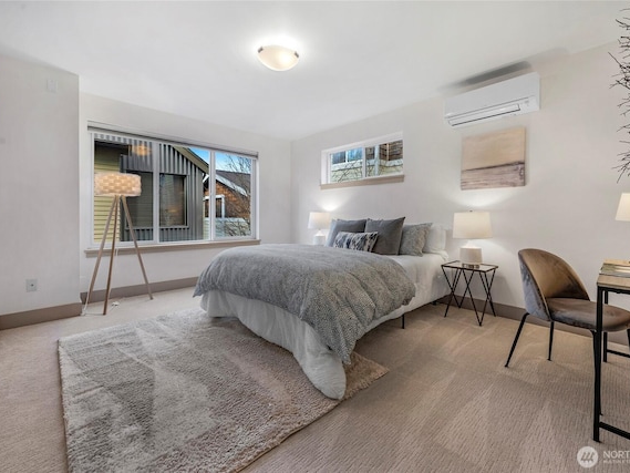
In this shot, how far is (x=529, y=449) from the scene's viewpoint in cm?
125

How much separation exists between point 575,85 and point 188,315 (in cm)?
411

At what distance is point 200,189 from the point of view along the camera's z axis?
14.8 feet

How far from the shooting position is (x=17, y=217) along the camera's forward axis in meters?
2.81

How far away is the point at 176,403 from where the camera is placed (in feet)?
5.20

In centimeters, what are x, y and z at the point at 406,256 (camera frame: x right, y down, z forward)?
(97, 21, 305)

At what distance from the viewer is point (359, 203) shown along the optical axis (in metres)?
4.28

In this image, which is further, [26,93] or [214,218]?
[214,218]

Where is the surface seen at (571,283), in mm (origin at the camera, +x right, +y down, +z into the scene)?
(1808, 327, 2008)

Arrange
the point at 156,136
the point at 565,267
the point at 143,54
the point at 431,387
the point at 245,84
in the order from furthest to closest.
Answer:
the point at 156,136 → the point at 245,84 → the point at 143,54 → the point at 565,267 → the point at 431,387

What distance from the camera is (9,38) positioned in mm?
2465

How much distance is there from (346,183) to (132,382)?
3506 mm

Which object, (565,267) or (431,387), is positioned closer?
(431,387)

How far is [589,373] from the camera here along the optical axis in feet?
5.97

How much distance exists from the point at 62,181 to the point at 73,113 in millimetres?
698

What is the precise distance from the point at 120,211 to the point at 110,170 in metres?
0.53

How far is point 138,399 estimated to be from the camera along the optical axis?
5.33 ft

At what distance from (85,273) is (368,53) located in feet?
12.6

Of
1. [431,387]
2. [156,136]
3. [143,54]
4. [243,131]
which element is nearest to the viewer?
[431,387]

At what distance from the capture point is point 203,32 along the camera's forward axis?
7.55ft

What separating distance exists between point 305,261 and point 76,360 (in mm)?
1704

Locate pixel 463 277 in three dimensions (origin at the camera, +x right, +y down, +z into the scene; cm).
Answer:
(166, 46, 323)
